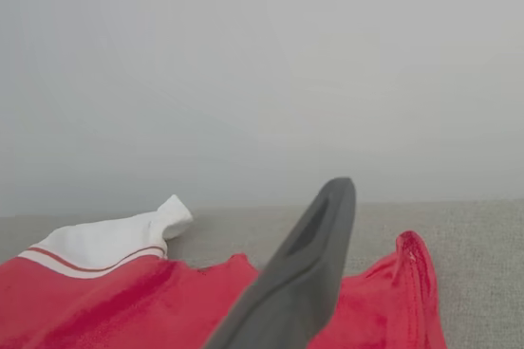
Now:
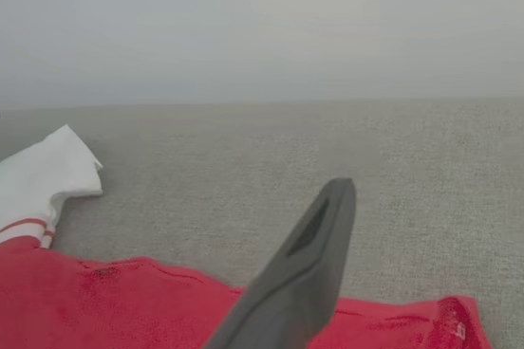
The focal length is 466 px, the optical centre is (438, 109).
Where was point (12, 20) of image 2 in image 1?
[38, 119]
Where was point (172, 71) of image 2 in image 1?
[188, 168]
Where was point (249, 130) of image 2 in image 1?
[261, 240]
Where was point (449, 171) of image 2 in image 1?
[461, 289]
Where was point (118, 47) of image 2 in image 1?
[137, 145]
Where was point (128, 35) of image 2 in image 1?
[148, 134]
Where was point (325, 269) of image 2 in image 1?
on the gripper
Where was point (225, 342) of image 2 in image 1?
on the gripper
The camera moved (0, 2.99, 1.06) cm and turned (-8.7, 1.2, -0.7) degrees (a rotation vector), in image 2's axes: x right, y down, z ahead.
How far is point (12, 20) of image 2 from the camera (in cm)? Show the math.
Same point in image 1: (38, 119)
Lens distortion: too large to triangulate
Depth ≈ 56.1 cm
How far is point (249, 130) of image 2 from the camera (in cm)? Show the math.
Same point in image 1: (261, 240)
Lens distortion: small
Corrected for the turn = (261, 240) rotated by (8.7, -1.2, 0.7) degrees = (254, 165)
Shift in y = 165 - 130 = 35 px
Pixels from centre = 165 - 109 = 56 px
Depth = (focal length · move down - pixels from centre · move ahead) / shift = (466 · 2.99 - 56 · 1.06) / 35 = (1393.34 - 59.36) / 35 = 1333.98 / 35 = 38.1 cm
